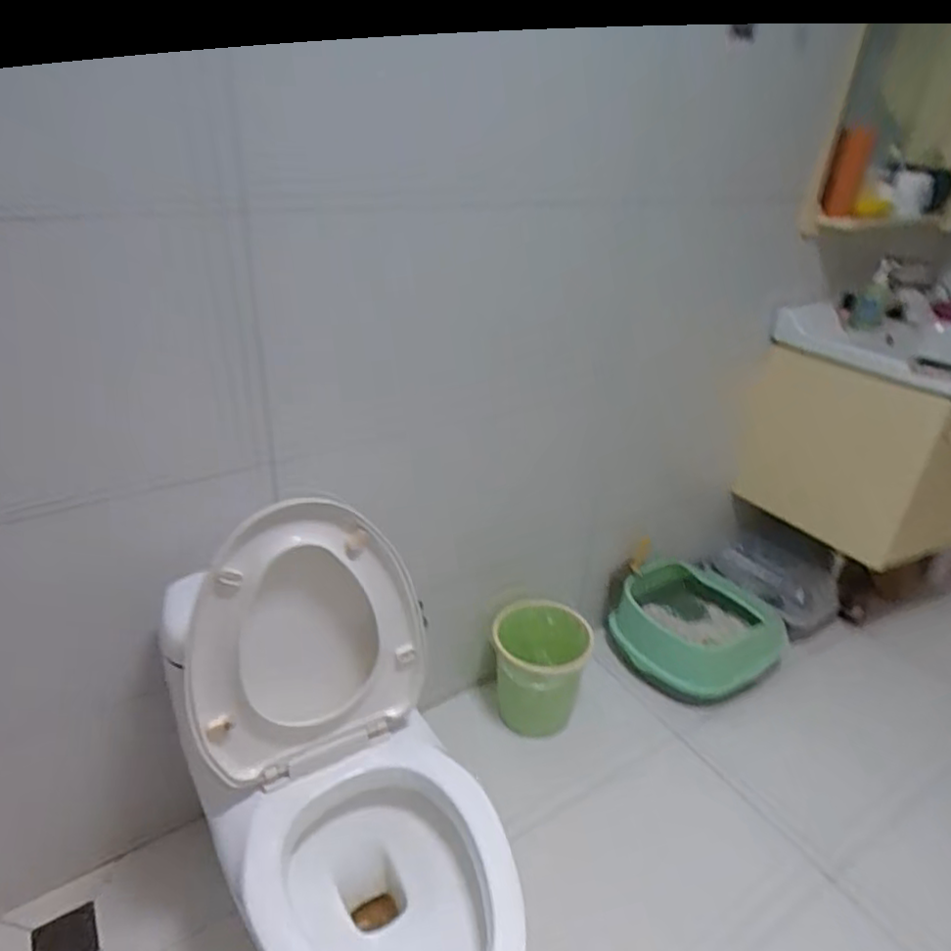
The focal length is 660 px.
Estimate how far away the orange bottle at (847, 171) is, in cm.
138.1
